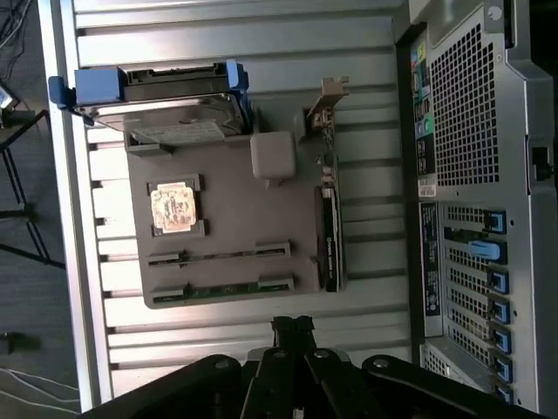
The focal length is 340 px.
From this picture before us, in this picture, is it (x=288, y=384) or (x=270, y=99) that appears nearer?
(x=288, y=384)

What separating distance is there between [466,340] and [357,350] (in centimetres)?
11.1

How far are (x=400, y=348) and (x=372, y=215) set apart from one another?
0.494ft

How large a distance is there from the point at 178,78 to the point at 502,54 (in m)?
0.20

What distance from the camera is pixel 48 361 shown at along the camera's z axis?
122.8cm

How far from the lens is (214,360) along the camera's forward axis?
0.10m

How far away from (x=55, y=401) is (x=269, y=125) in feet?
4.66

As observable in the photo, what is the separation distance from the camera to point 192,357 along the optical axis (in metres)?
0.37

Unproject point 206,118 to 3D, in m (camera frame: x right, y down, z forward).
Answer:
(-0.052, -0.069, 0.247)

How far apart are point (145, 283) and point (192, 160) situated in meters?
0.14

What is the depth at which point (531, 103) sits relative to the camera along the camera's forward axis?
0.20 metres

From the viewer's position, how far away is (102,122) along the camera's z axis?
0.23 metres

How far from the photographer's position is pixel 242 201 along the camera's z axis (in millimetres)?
358

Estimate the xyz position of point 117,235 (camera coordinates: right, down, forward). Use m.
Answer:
(-0.173, 0.023, 0.367)

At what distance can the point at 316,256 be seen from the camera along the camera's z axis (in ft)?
1.18

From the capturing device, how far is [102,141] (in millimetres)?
363

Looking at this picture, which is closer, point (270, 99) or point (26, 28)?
point (270, 99)

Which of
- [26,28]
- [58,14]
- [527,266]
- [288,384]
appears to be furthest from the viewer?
[26,28]

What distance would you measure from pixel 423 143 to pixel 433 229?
0.292 ft

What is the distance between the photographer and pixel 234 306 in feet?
1.22

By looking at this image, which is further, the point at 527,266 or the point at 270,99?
the point at 270,99

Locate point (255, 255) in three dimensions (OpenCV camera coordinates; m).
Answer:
(-0.023, 0.042, 0.349)

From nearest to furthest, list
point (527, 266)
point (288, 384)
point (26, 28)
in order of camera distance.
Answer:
point (288, 384), point (527, 266), point (26, 28)
